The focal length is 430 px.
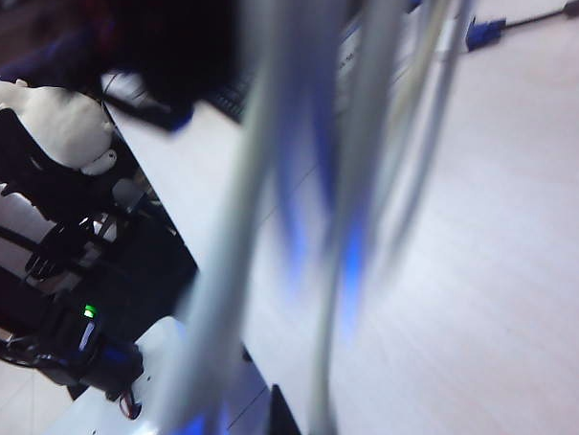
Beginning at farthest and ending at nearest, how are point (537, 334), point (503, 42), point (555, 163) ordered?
point (503, 42), point (555, 163), point (537, 334)

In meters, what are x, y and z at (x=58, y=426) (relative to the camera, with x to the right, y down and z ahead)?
(-0.311, 0.282, 0.588)

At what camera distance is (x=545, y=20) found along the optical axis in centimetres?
47.8

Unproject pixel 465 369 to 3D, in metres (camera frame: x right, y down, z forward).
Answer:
(0.130, 0.112, 0.323)

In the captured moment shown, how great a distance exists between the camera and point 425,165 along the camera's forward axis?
1.519 feet

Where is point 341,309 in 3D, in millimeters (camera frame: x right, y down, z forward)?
(50, 89, 421)

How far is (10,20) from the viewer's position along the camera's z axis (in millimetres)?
100

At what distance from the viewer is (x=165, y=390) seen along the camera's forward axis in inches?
19.74

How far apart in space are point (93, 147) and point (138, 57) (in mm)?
2031

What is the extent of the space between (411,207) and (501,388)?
19.2 centimetres

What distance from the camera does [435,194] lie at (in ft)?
1.42

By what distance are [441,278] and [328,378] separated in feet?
0.43

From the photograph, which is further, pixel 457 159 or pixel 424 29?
pixel 424 29

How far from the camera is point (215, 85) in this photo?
121mm

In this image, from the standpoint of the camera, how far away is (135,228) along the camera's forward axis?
68.59 inches

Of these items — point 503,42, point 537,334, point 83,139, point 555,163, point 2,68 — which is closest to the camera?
point 2,68

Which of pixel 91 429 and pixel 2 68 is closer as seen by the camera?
pixel 2 68

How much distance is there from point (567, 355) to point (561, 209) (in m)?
0.12

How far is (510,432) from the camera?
283 millimetres

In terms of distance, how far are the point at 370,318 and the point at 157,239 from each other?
1.32 metres

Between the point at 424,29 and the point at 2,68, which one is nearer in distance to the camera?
the point at 2,68

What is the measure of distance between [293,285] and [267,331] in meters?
0.06

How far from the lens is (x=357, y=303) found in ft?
1.35
